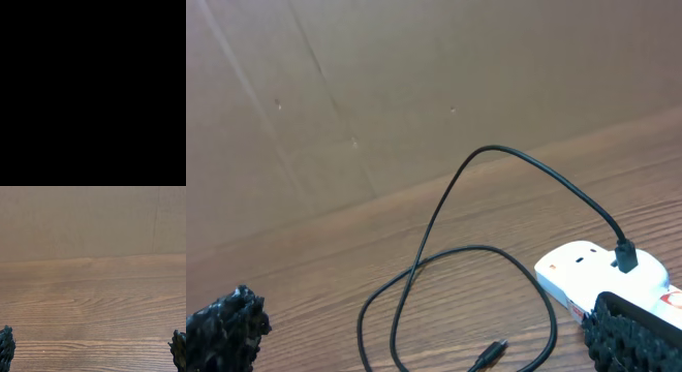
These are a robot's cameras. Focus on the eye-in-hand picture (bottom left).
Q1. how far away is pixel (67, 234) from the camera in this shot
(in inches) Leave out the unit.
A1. 23

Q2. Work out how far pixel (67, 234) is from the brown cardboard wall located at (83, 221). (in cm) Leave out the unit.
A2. 7

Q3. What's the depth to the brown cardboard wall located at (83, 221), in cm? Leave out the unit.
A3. 56

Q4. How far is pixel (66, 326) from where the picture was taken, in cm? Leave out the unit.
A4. 33

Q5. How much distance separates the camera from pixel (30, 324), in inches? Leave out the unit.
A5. 14

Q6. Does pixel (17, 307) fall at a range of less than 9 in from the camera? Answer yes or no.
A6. no

